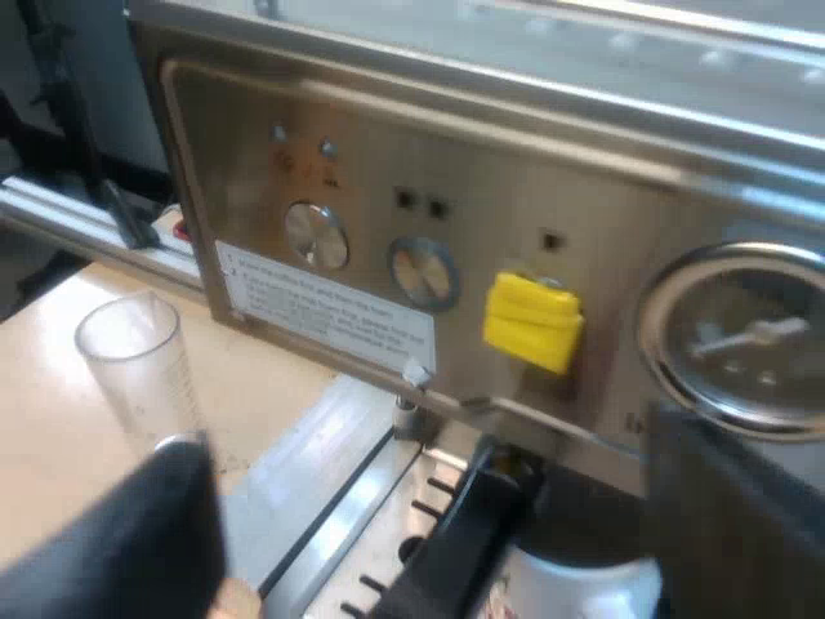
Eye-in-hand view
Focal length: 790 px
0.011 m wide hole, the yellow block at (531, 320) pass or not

no

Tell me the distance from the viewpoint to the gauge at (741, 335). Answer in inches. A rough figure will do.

roughly 6 in

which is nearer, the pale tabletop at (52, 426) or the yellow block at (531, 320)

the yellow block

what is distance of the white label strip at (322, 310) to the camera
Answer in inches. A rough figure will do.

roughly 8 in

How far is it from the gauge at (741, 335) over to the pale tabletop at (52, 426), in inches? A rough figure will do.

roughly 19 in

